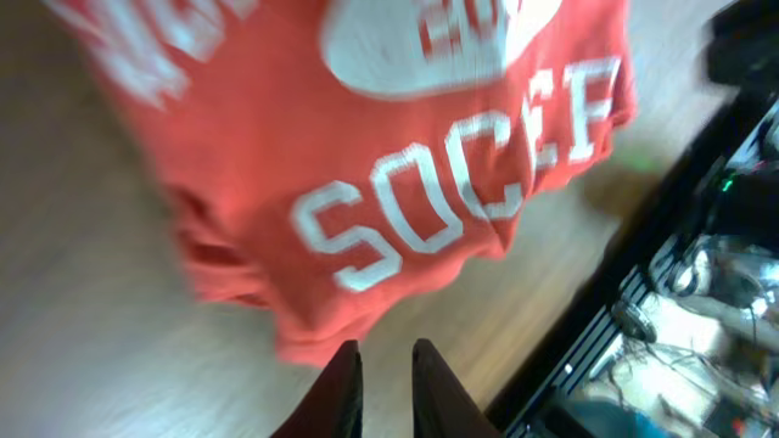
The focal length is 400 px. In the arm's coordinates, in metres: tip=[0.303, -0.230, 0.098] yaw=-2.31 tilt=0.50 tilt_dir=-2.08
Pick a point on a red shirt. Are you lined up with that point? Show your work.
Red shirt: at (358, 127)
Going straight down, the gripper lands at: (288, 229)
Error right in the image ≈ 0.034 m
Error up in the image ≈ 0.043 m
Image right, in the arm's axes = (cos(yaw), sin(yaw)) = (cos(-2.31), sin(-2.31)) = (-0.674, -0.739)
Image up, in the arm's axes = (-sin(yaw), cos(yaw)) = (0.739, -0.674)
Move = error right * image right + error up * image up = 0.034 * (-0.674, -0.739) + 0.043 * (0.739, -0.674) = (0.009, -0.054) m
Target = tip + move = (0.303, -0.230) + (0.009, -0.054) = (0.312, -0.284) m
Length of the move = sqrt(0.009^2 + (-0.054)^2) = 0.055 m
Lined up (within 0.02 m)? 0.055 >= 0.02, so no
